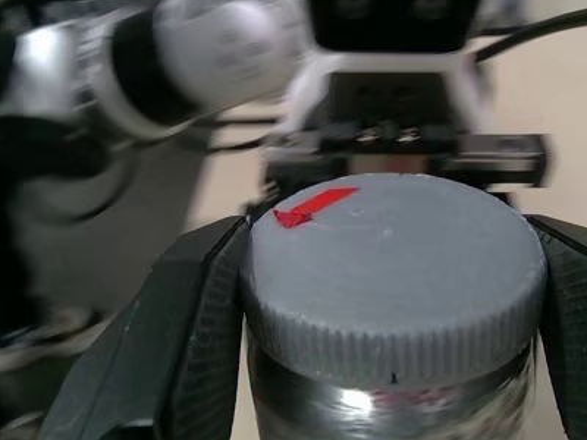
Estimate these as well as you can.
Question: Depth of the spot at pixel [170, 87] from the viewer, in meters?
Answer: Close to 0.270 m.

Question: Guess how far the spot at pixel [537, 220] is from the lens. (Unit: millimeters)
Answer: Roughly 95 mm.

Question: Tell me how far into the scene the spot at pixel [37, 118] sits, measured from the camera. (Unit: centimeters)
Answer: The depth is 28.6 cm.

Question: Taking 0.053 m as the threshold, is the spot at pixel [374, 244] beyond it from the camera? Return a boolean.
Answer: True

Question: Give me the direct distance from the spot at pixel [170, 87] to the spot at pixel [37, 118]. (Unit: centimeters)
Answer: The distance is about 7.0 cm.

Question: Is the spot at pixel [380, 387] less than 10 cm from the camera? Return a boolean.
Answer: True

